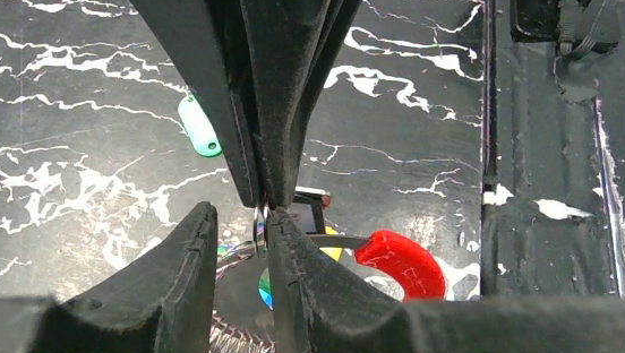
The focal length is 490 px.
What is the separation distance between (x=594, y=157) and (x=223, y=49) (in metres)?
0.301

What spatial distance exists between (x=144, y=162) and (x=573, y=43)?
1.000 ft

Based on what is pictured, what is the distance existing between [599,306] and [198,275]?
0.266 feet

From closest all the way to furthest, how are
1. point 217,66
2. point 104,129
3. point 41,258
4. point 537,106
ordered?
point 217,66 → point 41,258 → point 104,129 → point 537,106

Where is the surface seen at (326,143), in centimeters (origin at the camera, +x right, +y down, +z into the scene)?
(0.8, -2.2, 32.3)

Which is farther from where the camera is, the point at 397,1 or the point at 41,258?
the point at 397,1

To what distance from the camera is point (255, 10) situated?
0.088 metres

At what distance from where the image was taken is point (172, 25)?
0.309 ft

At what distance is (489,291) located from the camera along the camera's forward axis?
0.288 metres

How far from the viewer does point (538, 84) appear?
1.164ft

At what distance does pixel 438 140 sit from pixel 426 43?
8.2cm

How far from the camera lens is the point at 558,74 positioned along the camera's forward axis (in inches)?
14.10

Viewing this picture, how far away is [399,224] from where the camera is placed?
11.82 inches

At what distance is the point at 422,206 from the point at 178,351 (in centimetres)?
24.5

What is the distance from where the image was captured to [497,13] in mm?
384

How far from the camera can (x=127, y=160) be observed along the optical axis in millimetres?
310

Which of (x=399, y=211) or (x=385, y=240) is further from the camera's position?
(x=399, y=211)

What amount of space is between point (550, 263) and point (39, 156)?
1.059ft

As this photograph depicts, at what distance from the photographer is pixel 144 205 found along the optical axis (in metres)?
0.296

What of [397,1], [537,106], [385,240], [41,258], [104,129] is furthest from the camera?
[397,1]

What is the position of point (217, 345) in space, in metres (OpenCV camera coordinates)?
(-0.051, 0.090, 0.260)

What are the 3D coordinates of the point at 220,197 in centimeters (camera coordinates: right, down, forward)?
(-5.8, 1.3, 30.1)

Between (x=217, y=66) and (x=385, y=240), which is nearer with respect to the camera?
(x=217, y=66)
